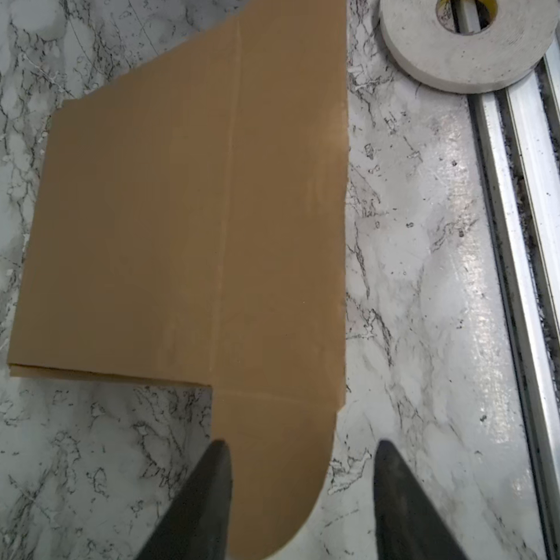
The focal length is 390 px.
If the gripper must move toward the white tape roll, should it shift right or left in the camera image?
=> right
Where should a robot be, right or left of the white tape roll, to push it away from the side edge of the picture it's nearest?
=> right
